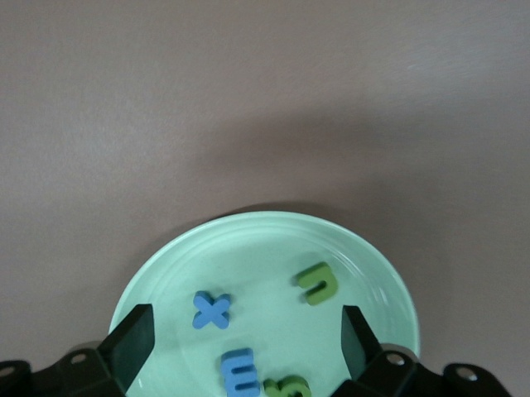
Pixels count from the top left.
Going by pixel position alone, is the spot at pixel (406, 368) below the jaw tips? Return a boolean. True.
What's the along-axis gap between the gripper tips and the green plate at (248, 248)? Roughly 5.2 cm.
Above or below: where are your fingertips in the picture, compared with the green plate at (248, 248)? Below.
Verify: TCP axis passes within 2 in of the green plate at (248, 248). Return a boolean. True
